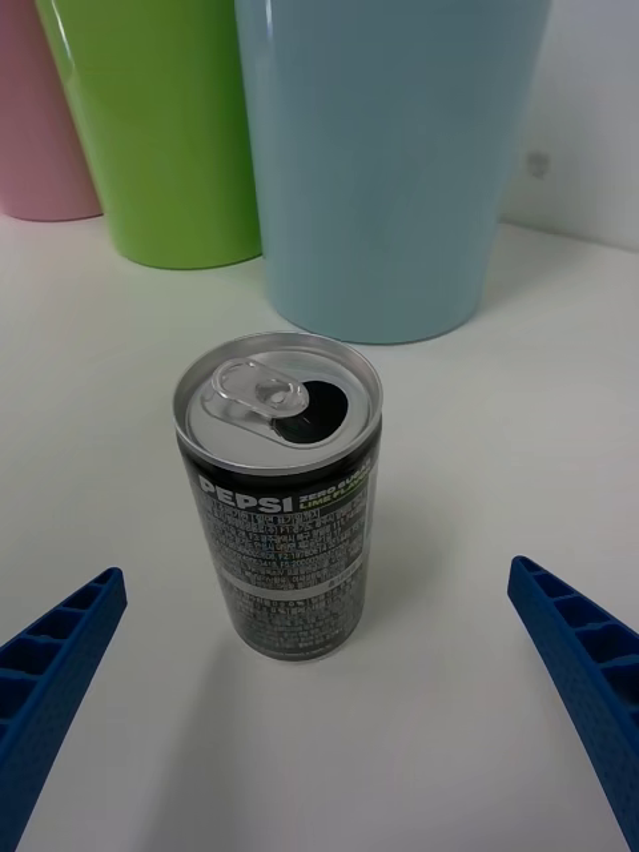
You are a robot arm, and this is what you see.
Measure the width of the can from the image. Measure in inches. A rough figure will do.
2in
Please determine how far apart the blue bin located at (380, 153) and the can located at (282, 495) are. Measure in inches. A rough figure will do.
8in
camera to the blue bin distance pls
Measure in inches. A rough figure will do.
10in
